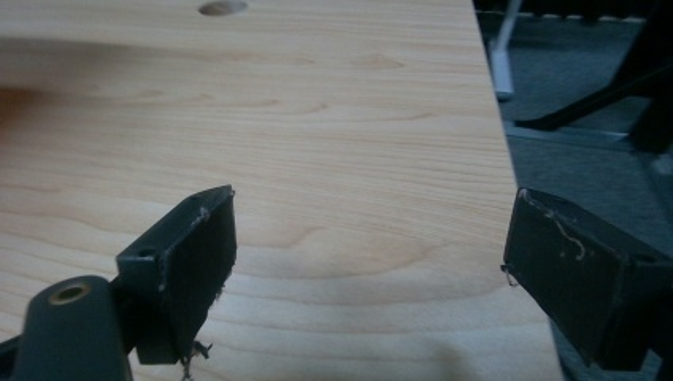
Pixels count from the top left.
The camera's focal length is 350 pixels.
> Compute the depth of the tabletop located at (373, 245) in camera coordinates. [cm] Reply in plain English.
The distance from the camera to the tabletop located at (373, 245) is 15cm.
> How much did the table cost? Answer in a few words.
Can't tell from the photo.
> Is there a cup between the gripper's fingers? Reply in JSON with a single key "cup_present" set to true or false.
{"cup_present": false}
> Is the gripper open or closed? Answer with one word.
Open
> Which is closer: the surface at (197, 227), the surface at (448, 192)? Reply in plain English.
Between the surface at (448, 192) and the surface at (197, 227), the nearer to the camera turns out to be the surface at (197, 227).
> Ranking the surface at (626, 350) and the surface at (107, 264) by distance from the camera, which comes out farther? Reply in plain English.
Of the surface at (626, 350) and the surface at (107, 264), the one with the larger depth is the surface at (107, 264).
